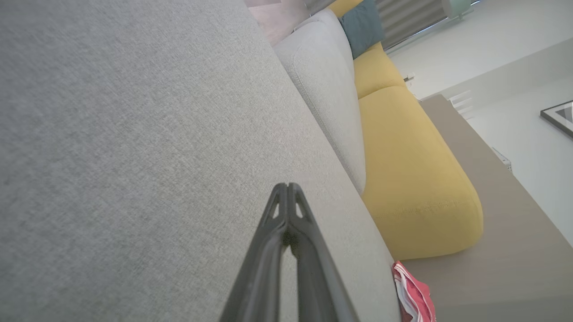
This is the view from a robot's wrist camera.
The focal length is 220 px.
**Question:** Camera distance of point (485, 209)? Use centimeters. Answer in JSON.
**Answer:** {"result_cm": 88.4}

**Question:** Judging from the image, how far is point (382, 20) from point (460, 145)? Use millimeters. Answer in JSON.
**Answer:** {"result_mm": 2695}

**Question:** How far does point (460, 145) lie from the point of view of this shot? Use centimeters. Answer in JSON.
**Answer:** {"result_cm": 121.6}

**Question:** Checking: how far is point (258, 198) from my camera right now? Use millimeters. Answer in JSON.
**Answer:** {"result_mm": 206}

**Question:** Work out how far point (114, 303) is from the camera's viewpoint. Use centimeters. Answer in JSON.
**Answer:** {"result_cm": 10.8}

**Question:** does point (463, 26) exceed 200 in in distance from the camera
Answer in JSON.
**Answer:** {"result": false}

